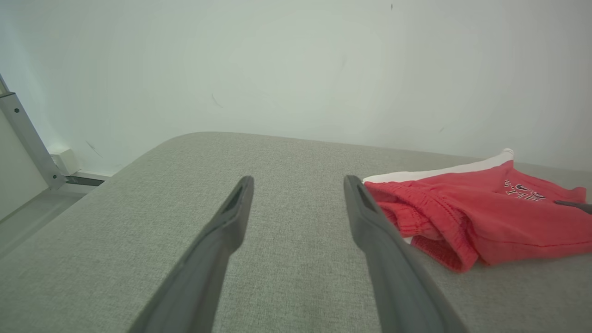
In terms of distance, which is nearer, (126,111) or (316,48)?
(316,48)

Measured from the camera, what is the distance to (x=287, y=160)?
356mm

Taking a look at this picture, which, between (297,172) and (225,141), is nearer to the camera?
(297,172)

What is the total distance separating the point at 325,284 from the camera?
0.624 feet

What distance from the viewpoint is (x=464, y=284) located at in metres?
0.192

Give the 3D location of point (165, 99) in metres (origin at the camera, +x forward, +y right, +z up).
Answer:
(0.604, -0.361, 0.211)

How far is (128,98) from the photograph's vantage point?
0.613m

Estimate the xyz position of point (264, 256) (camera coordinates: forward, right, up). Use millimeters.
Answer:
(210, -30, -76)

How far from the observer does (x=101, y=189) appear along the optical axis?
0.303 m

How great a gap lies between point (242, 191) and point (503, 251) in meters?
0.222

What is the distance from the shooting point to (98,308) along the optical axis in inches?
6.68

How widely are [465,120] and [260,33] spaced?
54.6 cm

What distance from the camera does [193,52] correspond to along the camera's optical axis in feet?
1.767

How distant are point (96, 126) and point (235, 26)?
1.791 ft

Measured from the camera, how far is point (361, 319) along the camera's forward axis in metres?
0.169

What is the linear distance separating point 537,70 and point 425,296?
0.714m

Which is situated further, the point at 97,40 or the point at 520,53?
the point at 97,40

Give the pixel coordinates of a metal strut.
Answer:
(23, 134)

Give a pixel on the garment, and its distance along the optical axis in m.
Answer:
[485, 222], 0.176 m
